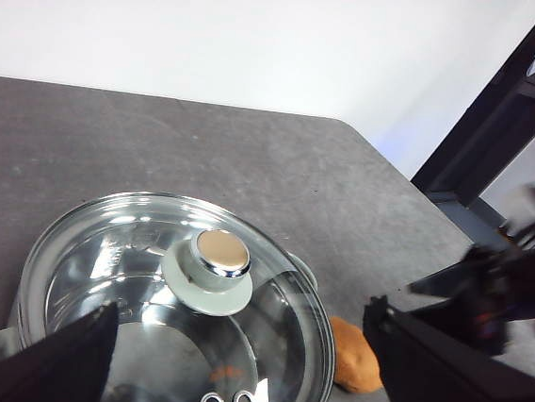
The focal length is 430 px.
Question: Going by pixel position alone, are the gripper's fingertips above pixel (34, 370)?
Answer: Yes

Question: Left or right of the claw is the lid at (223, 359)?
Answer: Left

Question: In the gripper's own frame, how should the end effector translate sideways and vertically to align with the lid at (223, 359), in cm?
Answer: Left by 1.9 centimetres / down by 19.8 centimetres

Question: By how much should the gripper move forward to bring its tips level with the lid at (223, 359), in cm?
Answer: 23.5 centimetres

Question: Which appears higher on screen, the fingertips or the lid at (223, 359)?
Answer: The fingertips

